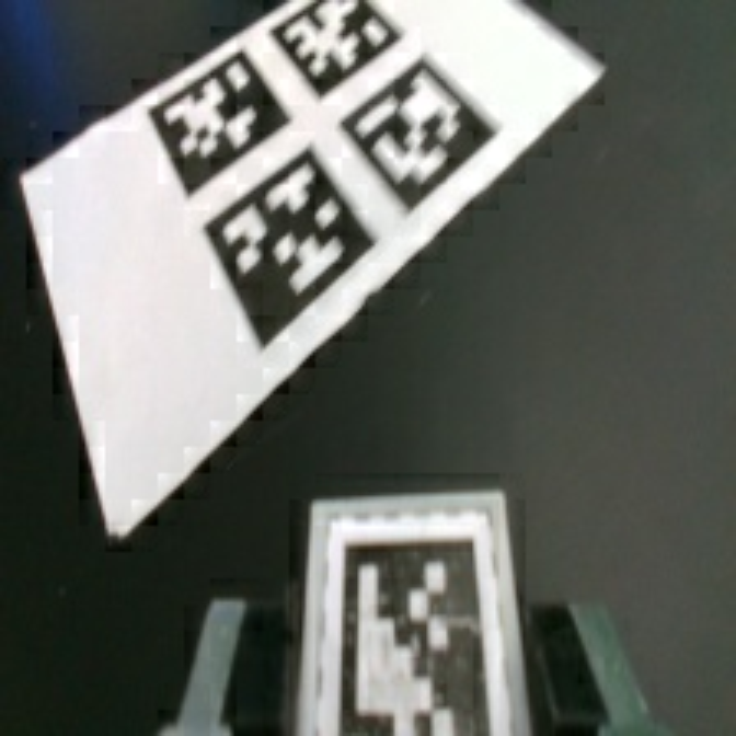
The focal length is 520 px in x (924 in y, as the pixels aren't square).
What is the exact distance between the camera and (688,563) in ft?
0.43

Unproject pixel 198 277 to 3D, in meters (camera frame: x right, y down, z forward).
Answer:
(-0.062, -0.017, 0.185)

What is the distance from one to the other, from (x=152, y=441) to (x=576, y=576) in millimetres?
122

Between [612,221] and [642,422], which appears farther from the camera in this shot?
[612,221]

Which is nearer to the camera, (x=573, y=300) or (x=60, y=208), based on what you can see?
(x=573, y=300)

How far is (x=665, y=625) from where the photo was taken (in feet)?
0.41

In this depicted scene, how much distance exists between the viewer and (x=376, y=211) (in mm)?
193

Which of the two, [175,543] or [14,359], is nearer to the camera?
[175,543]

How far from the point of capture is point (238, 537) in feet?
0.47

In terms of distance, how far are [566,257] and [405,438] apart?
0.229ft

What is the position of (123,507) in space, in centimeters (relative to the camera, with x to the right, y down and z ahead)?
(-7.1, 2.3, 14.9)

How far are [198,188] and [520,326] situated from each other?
128 mm

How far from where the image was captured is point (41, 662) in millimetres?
132

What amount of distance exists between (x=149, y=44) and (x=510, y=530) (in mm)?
223

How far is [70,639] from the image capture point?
13.4 cm

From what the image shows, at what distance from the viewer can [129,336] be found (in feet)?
0.58

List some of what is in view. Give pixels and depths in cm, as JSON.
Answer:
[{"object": "marker board", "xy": [280, 231], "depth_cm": 19.3}]

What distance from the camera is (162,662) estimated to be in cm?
13.0
